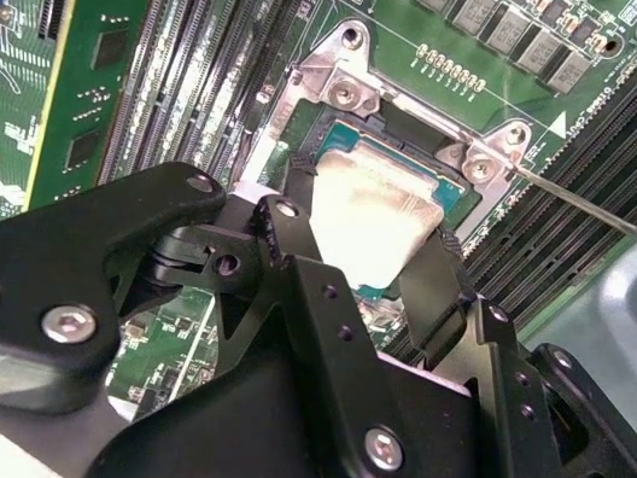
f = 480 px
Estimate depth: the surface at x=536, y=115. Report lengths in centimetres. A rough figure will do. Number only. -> 14
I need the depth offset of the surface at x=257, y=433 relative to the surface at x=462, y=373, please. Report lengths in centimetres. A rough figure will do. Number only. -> -4
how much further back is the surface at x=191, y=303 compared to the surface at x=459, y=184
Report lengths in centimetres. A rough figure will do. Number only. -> 4
